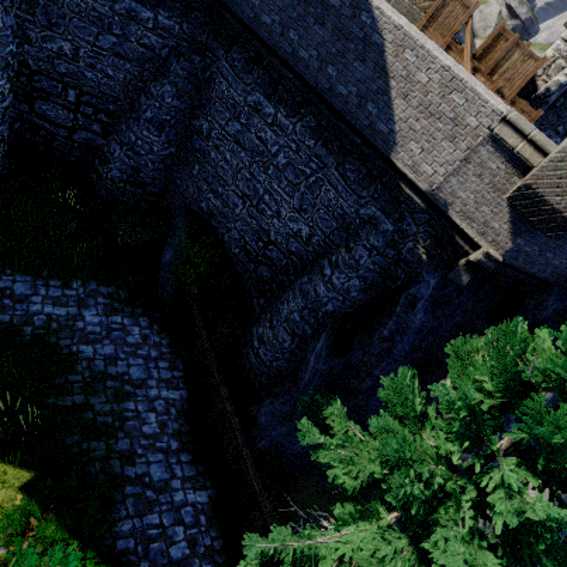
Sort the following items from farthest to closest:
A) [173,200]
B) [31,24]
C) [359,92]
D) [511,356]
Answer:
[173,200] → [31,24] → [359,92] → [511,356]

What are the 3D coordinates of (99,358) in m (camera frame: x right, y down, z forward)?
(-4.88, 1.88, 12.72)

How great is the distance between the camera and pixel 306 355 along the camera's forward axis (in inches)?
540

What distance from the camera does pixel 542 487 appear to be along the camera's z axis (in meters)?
7.55

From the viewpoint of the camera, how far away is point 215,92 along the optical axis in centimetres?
1393

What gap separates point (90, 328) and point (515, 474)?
1095cm

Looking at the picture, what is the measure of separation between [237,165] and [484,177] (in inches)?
308

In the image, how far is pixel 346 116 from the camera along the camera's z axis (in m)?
11.2

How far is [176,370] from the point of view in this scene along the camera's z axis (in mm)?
13764

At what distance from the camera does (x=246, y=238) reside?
1544 cm

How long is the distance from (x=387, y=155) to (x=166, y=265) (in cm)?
830

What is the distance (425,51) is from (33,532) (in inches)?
481

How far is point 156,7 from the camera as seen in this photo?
12660 mm

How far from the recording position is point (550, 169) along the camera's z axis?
28.1 ft

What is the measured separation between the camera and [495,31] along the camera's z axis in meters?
11.8

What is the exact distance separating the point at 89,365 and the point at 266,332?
5.01 m

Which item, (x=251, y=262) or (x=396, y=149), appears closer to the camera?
(x=396, y=149)

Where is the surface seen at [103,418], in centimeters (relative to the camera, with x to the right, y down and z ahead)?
(-424, 311, 1152)

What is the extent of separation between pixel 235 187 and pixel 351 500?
9.59 m

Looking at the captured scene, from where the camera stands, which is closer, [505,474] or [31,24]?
[505,474]

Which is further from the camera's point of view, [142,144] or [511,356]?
[142,144]

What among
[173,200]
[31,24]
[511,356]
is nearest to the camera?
[511,356]

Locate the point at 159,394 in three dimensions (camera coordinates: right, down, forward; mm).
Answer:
(-3297, 2891, 12893)
